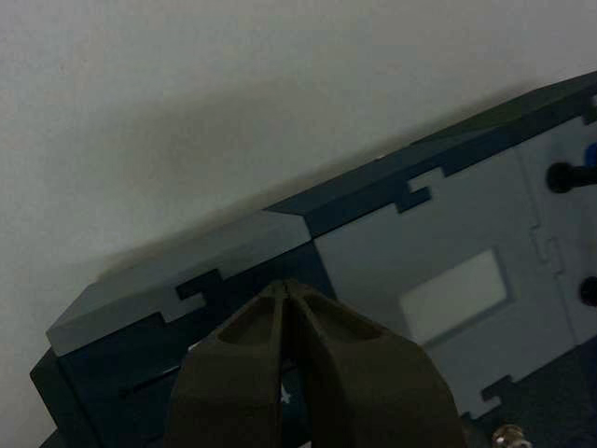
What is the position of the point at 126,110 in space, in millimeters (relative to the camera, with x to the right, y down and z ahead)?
(-95, -63, 215)

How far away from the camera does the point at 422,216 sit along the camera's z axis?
0.17m

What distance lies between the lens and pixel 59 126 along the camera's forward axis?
20.5 centimetres

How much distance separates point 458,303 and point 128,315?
13.5 cm

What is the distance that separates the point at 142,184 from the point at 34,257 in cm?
7.0

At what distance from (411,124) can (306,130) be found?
70 millimetres

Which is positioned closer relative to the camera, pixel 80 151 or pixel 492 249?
pixel 492 249

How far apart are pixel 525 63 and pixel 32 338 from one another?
1.157 feet

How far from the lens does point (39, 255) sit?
8.06 inches

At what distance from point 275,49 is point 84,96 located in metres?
0.11

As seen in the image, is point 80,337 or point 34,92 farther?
point 34,92

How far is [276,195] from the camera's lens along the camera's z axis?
0.793 feet

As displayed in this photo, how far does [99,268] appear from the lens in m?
0.21

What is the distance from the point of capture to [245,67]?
0.763 feet

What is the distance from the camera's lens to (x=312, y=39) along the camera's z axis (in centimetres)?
24.3

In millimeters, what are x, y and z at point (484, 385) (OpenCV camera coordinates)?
(82, 72, 186)

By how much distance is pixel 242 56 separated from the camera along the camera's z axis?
9.12 inches

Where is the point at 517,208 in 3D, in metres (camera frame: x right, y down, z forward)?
(0.095, -0.007, 0.186)

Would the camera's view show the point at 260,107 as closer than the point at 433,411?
No

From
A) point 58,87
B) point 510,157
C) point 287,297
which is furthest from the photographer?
point 58,87

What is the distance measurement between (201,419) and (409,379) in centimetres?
3.8

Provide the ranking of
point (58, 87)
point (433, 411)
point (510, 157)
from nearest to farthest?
point (433, 411) → point (510, 157) → point (58, 87)

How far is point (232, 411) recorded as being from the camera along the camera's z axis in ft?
0.23
